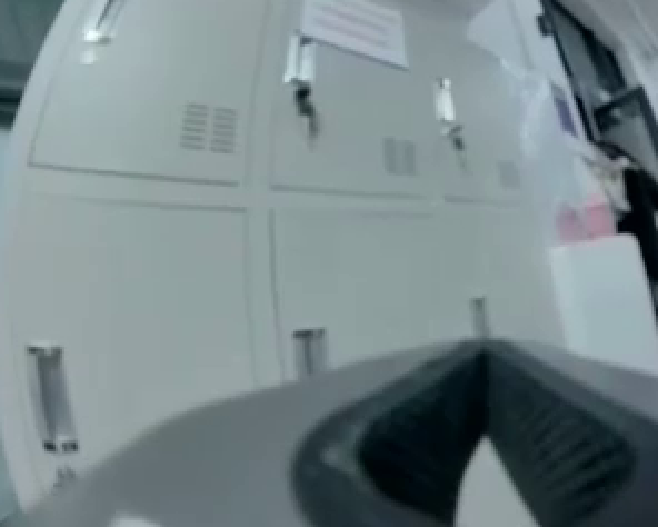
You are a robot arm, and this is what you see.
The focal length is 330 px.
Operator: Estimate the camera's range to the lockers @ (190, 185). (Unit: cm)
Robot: About 41.5 centimetres from the camera.
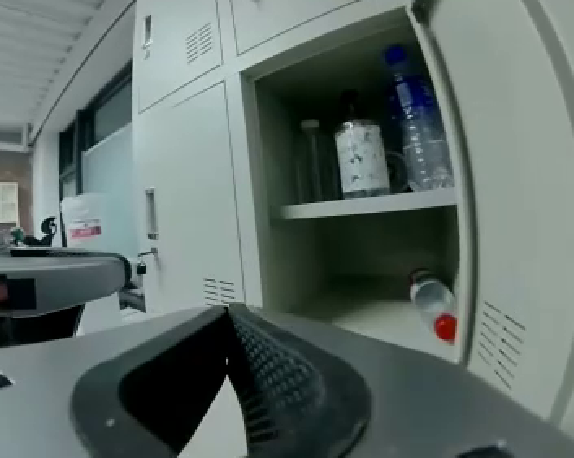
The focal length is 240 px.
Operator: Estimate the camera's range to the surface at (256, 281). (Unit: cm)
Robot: About 35.1 centimetres from the camera.
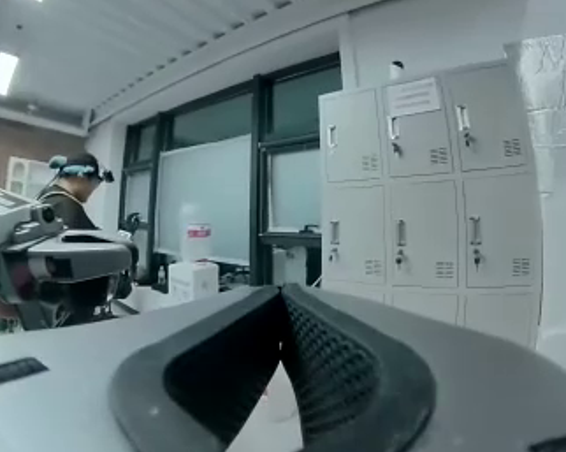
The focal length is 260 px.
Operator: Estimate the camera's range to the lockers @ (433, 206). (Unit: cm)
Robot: About 97.3 centimetres from the camera.
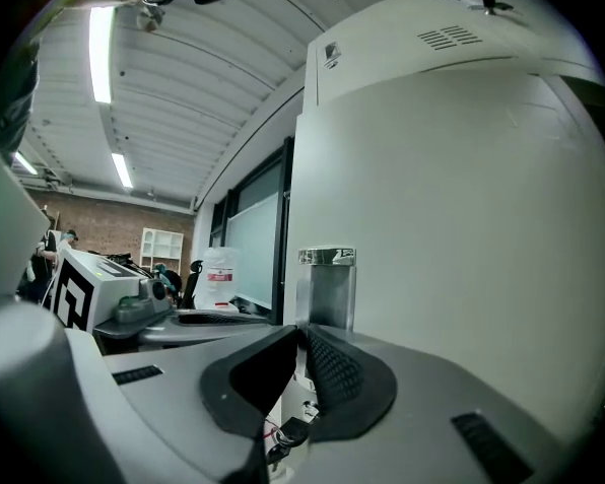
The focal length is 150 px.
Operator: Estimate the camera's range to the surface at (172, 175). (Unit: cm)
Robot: About 246.5 centimetres from the camera.
